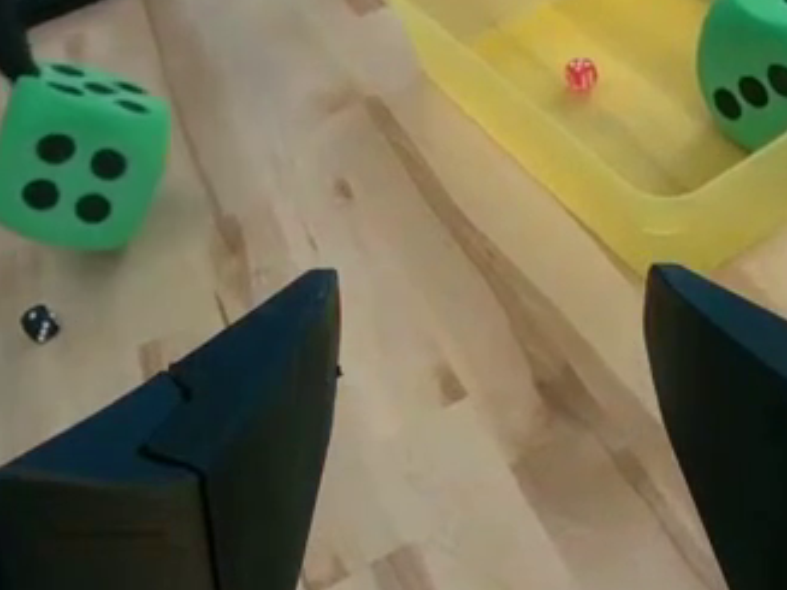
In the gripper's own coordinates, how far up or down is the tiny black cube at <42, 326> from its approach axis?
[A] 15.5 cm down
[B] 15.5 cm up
[A] 15.5 cm down

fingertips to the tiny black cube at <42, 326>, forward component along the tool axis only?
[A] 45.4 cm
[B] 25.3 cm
[B] 25.3 cm

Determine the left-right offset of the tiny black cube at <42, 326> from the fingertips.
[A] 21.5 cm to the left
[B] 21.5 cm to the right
[A] 21.5 cm to the left

